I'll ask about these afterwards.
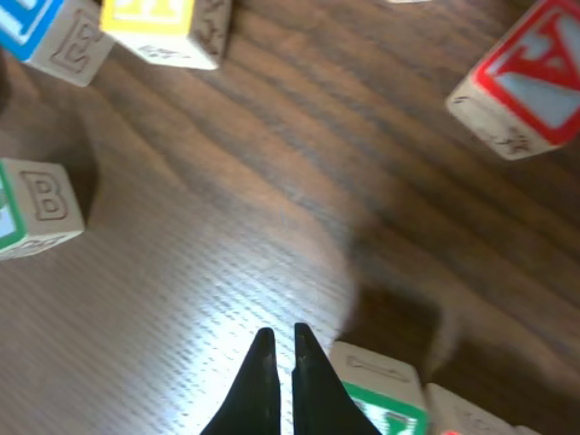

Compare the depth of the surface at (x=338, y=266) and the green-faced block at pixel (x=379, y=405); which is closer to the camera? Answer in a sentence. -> Of the surface at (x=338, y=266) and the green-faced block at pixel (x=379, y=405), the camera is closer to the green-faced block at pixel (x=379, y=405).
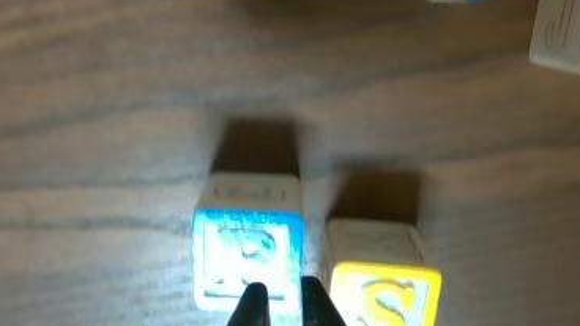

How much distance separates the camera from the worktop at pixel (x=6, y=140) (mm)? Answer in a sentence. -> The worktop at pixel (x=6, y=140) is at a depth of 160 millimeters.
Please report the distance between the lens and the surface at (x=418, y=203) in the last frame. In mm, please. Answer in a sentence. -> The camera is separated from the surface at (x=418, y=203) in the last frame by 168 millimeters.
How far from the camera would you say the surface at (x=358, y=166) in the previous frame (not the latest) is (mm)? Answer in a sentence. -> The surface at (x=358, y=166) in the previous frame (not the latest) has a depth from the camera of 139 millimeters.
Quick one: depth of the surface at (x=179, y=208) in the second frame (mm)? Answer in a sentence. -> The surface at (x=179, y=208) in the second frame lies at roughly 167 millimeters from the camera.
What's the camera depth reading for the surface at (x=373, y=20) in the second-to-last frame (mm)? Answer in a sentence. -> Relative to the camera, the surface at (x=373, y=20) in the second-to-last frame sits at a depth of 136 millimeters.
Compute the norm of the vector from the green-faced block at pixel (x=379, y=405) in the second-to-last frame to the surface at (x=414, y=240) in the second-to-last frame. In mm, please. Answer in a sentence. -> Measured in 3D, the distance from the green-faced block at pixel (x=379, y=405) in the second-to-last frame to the surface at (x=414, y=240) in the second-to-last frame is 55 millimeters.
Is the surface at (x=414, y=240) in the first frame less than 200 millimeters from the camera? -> yes
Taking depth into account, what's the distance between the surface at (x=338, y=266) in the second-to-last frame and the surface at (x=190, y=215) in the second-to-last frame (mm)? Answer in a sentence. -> The distance separating the surface at (x=338, y=266) in the second-to-last frame and the surface at (x=190, y=215) in the second-to-last frame is roughly 59 millimeters.
